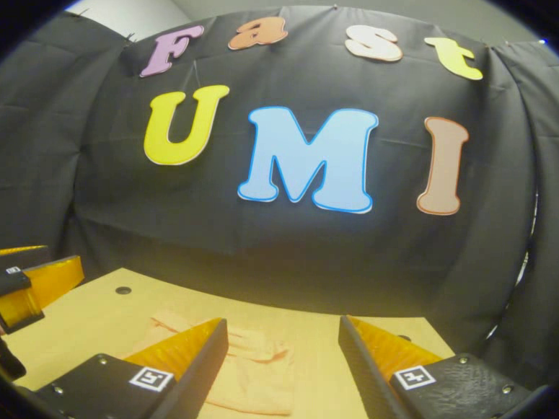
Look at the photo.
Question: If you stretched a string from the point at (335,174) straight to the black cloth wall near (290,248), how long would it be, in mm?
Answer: Roughly 242 mm in a straight line.

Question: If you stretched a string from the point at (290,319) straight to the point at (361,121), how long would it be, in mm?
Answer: Roughly 628 mm in a straight line.

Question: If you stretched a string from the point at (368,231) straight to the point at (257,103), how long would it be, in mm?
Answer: Roughly 508 mm in a straight line.

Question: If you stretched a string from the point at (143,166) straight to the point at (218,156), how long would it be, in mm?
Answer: Roughly 280 mm in a straight line.

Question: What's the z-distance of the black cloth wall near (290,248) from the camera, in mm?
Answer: Roughly 592 mm.

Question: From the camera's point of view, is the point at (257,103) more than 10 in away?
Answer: yep

